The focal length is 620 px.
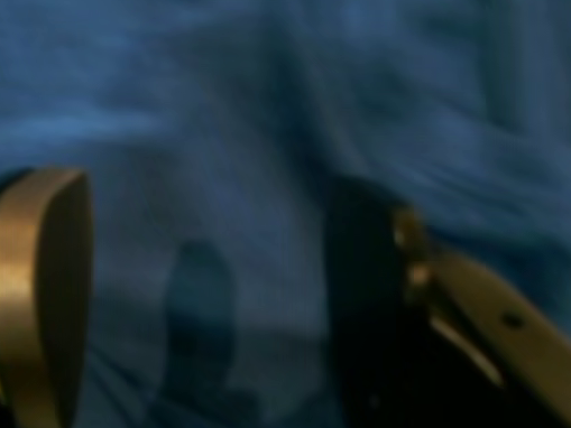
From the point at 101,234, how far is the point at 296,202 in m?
0.06

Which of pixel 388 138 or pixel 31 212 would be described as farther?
pixel 388 138

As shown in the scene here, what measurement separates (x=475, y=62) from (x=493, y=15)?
1.2 cm

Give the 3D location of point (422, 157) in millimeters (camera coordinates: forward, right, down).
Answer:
(175, 36, -15)

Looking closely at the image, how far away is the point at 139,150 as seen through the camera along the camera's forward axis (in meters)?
0.18

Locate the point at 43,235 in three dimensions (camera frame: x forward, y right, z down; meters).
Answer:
(0.082, -0.034, 0.003)

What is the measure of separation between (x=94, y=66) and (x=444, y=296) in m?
0.13

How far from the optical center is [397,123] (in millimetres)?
175

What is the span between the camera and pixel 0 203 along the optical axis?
83 mm

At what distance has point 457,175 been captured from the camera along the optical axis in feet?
0.57

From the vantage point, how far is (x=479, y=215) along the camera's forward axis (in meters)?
0.17

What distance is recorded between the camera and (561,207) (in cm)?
16.0

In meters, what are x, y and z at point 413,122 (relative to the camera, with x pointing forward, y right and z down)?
(0.175, 0.033, -0.024)

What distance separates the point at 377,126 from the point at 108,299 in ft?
0.30

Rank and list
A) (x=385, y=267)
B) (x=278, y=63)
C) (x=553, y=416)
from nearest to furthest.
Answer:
(x=553, y=416)
(x=385, y=267)
(x=278, y=63)

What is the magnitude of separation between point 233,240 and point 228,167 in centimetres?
2.1

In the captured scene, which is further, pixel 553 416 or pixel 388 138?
pixel 388 138

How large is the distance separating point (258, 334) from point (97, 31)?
0.326 ft

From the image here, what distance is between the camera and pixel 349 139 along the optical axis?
170 mm

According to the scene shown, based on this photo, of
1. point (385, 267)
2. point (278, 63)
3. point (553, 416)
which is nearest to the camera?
point (553, 416)

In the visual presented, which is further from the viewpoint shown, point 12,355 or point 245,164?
point 245,164

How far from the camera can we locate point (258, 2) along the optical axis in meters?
0.17

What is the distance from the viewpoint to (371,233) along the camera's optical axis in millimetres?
100
